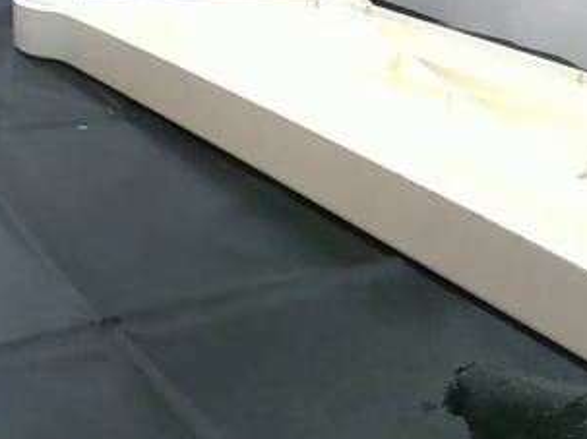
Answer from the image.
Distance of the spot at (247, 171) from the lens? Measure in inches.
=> The camera is 17.1 in from the spot at (247, 171).
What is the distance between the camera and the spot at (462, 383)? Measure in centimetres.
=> It's 10.9 cm away.
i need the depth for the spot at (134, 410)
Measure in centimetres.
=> It's roughly 23.5 cm from the lens.
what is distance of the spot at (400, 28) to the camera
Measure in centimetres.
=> The spot at (400, 28) sits about 73.1 cm away.
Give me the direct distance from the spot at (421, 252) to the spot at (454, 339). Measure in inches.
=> Close to 2.5 in.
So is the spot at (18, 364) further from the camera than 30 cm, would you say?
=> no
